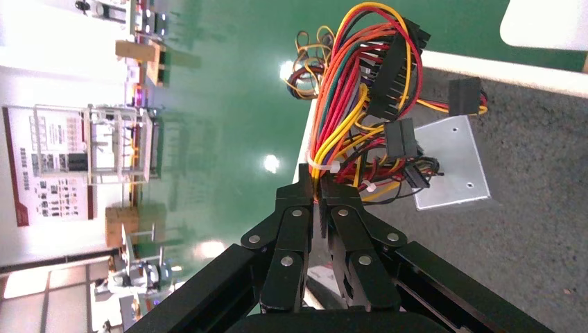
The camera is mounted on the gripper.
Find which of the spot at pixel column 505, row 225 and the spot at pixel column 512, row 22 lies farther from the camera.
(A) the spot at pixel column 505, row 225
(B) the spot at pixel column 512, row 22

(B)

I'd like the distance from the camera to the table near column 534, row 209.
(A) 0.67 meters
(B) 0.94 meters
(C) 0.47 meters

(C)

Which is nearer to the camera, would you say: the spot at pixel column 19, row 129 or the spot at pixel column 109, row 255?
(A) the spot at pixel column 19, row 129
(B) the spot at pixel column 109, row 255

(A)

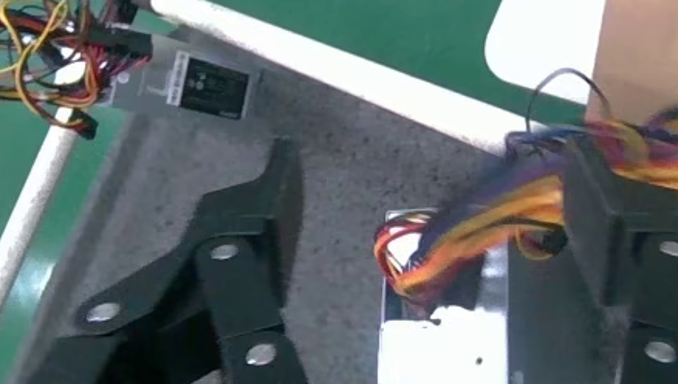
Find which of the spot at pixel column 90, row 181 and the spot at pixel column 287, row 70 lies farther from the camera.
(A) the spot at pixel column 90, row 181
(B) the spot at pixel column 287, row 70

(A)

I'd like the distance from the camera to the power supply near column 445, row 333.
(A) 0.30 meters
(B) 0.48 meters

(B)

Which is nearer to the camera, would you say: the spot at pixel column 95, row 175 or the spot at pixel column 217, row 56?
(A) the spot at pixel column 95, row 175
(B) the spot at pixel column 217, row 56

(B)

